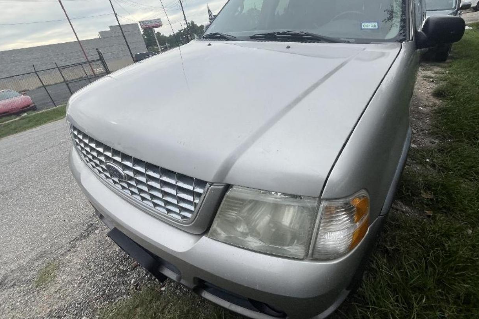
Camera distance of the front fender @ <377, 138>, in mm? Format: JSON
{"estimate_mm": 1246}
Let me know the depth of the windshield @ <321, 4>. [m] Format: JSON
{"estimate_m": 2.279}
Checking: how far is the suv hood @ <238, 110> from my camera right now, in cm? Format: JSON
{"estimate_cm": 133.8}
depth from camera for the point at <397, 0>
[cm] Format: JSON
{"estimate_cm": 208.2}
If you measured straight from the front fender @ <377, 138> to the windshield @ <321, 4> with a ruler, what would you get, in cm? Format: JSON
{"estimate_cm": 144.2}
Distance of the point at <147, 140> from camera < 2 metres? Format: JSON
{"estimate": true}
